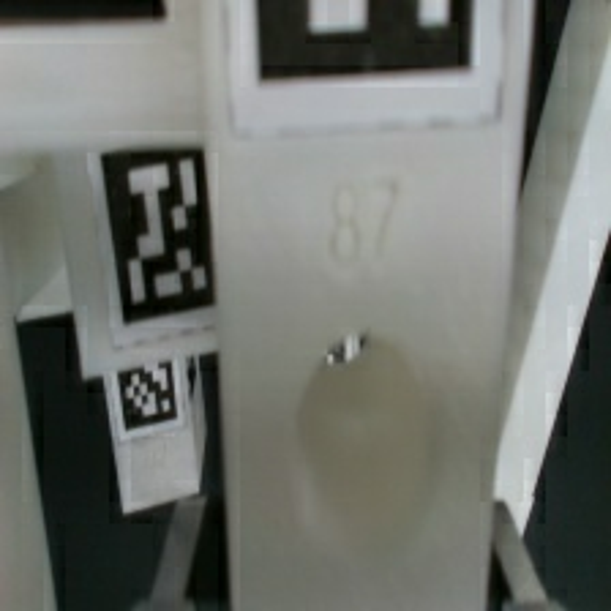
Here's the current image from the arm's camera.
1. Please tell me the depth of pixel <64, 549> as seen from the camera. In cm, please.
Approximately 20.9 cm
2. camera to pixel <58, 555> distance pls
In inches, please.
Approximately 8.3 in
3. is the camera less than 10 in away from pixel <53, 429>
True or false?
True
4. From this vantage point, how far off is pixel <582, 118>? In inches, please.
Approximately 6.5 in
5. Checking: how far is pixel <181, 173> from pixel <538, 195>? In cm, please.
Approximately 15.9 cm
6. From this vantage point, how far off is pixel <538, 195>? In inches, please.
Approximately 7.2 in
